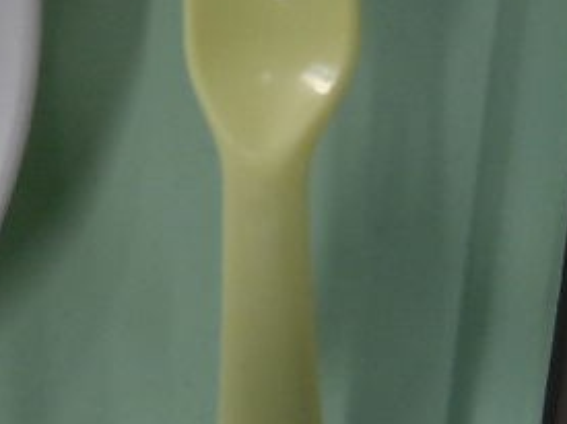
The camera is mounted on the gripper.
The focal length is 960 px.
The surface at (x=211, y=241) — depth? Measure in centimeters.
Around 19.0 cm.

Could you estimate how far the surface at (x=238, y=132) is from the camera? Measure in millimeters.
155 mm from the camera.

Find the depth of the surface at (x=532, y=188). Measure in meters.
About 0.182 m.

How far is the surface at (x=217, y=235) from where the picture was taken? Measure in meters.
The camera is 0.190 m from the surface at (x=217, y=235).

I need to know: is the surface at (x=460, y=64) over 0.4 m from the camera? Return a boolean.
false

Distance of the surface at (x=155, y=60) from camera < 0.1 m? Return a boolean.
false

